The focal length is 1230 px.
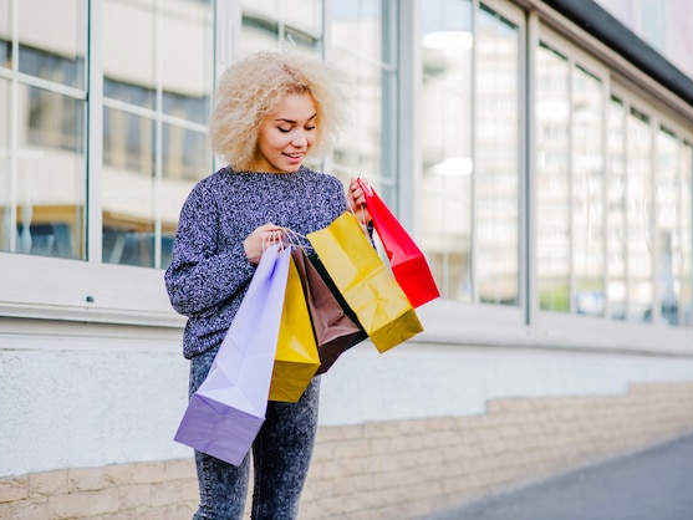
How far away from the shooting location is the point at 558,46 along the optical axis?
8307 mm

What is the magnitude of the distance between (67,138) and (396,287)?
71.8 inches

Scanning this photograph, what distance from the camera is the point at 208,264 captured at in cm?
278

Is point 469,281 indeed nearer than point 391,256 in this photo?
No

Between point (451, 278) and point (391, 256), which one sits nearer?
point (391, 256)

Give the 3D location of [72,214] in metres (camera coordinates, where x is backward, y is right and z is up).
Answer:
(-4.16, -0.93, 0.15)

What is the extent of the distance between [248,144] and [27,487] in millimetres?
1444

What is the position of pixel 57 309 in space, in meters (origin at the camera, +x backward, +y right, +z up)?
(-3.84, -0.90, -0.15)

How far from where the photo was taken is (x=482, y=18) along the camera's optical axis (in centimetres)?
721

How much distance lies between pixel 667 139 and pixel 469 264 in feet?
16.2

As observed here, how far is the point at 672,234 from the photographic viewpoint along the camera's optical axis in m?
11.3

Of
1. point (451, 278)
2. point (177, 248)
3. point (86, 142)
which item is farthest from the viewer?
point (451, 278)

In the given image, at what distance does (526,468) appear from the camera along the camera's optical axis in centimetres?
748

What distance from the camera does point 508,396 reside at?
7.26m

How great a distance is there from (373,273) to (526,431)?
4900 millimetres

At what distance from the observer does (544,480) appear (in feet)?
24.9

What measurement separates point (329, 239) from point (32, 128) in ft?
5.61

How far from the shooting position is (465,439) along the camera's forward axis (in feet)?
22.0

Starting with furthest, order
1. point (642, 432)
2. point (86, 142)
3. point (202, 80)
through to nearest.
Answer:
point (642, 432) > point (202, 80) > point (86, 142)

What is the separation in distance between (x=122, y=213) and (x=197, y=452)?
204cm

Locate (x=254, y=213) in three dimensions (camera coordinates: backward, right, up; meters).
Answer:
(-2.87, -0.22, 0.11)

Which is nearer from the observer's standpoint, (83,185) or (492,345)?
(83,185)

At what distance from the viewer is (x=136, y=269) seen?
4300mm
